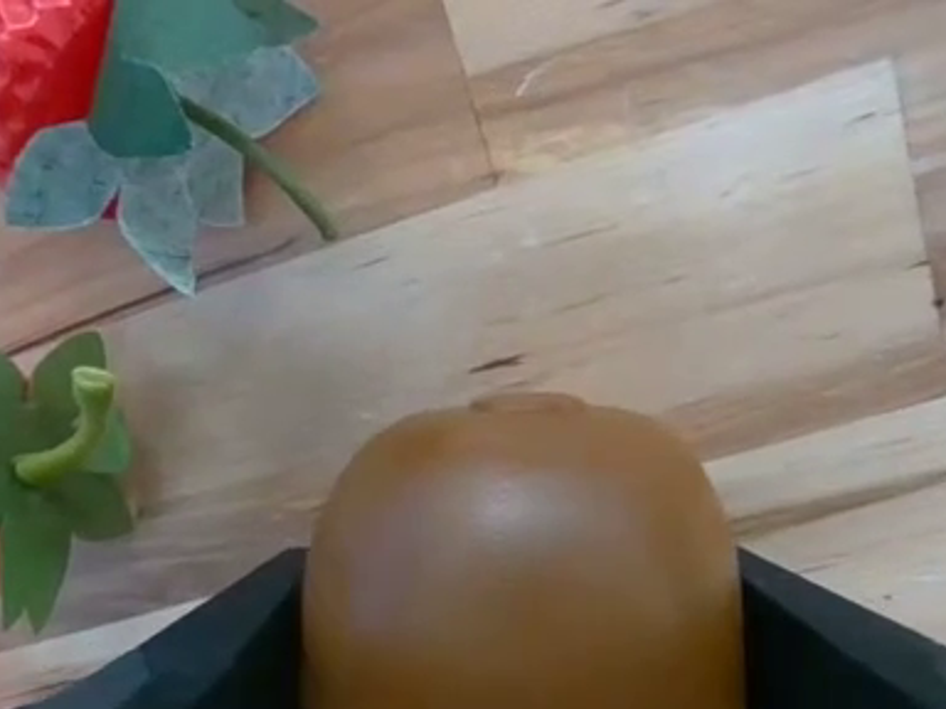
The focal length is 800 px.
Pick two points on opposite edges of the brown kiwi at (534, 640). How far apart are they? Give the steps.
True span ≈ 4.7 cm
Edges: (304, 640), (742, 640)
Span in pixels = 742 - 304 = 438 px
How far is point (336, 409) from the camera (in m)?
0.117
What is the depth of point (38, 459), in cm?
10.2
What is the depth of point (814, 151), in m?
0.104
